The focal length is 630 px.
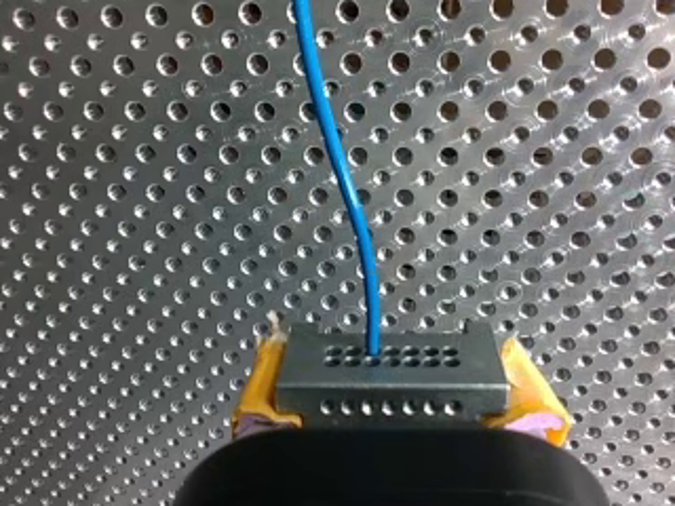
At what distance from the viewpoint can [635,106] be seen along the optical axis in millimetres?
251

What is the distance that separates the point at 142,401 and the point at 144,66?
0.21 meters

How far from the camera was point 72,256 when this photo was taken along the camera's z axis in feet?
1.13

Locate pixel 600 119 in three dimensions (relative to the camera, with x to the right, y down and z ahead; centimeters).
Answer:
(10.8, -5.5, 25.7)

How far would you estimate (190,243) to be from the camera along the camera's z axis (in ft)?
1.07

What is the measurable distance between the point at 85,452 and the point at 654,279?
1.182ft

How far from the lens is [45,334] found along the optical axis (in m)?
0.38

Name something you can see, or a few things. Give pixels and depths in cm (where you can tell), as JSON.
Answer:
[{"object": "grey connector", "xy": [393, 372], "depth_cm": 12.0}, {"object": "blue cable", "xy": [344, 180]}]

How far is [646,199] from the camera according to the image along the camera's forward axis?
26.9 cm

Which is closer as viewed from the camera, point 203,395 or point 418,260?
point 418,260

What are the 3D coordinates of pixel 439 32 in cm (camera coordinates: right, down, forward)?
(4.1, -8.7, 25.2)

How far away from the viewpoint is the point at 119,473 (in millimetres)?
431

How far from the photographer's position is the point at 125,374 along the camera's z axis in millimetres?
382

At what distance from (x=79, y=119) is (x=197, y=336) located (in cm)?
12.6

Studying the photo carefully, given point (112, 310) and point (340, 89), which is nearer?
point (340, 89)

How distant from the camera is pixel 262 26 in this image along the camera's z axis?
10.42 inches

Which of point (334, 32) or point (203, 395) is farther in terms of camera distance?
point (203, 395)

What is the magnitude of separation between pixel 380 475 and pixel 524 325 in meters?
0.25
